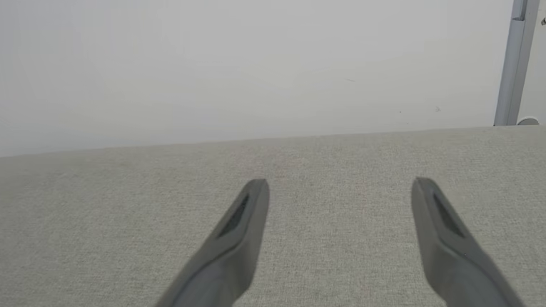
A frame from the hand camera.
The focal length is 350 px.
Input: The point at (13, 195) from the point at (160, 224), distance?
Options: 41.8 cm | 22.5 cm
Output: 22.5 cm
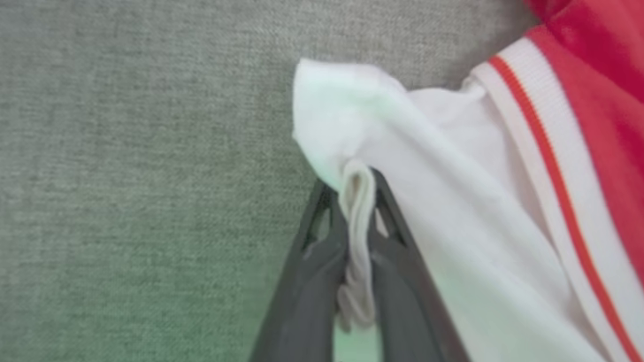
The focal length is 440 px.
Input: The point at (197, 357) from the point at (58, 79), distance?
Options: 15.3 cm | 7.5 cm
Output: 7.5 cm
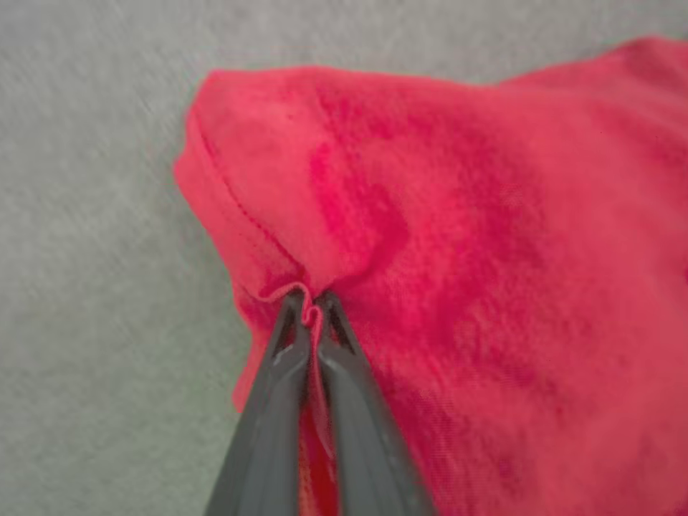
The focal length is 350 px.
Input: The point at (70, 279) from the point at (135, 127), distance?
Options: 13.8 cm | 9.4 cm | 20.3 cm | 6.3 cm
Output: 6.3 cm
